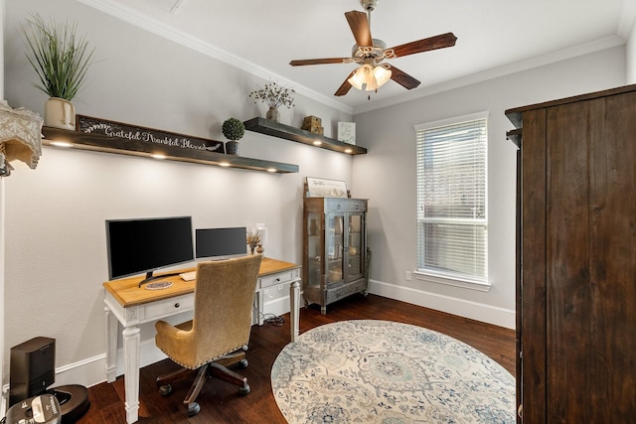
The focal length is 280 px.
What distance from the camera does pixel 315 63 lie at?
2.25 m

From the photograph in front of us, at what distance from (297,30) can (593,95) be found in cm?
227

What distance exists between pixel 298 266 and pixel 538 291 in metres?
1.97

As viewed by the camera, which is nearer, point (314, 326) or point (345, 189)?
point (314, 326)

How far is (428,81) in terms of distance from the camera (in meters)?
3.59

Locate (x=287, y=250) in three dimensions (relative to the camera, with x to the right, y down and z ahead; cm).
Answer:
(-39, 50, 364)

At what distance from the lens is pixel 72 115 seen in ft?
6.25

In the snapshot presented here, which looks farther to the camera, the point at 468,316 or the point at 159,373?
the point at 468,316

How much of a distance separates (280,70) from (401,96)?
5.85ft

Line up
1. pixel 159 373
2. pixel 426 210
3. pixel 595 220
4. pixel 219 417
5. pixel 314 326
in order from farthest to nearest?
pixel 426 210 → pixel 314 326 → pixel 159 373 → pixel 219 417 → pixel 595 220

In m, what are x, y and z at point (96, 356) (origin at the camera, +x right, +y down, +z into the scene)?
(-1.70, 1.12, 2.17)

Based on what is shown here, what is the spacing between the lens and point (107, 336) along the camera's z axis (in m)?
2.16

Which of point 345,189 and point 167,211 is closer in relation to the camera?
point 167,211

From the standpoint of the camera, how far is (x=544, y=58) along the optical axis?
2.97 metres

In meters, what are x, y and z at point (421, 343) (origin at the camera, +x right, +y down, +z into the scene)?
(1.04, 1.31, 2.82)

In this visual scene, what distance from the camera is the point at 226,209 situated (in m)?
2.98

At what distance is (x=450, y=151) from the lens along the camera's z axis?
3633 millimetres

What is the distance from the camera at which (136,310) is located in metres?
1.75

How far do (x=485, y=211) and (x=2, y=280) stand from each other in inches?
169

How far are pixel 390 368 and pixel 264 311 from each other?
1585 mm

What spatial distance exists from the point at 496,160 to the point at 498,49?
1.15m

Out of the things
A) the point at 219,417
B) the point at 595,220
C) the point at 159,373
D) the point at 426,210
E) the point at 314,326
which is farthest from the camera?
the point at 426,210

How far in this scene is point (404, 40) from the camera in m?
2.67
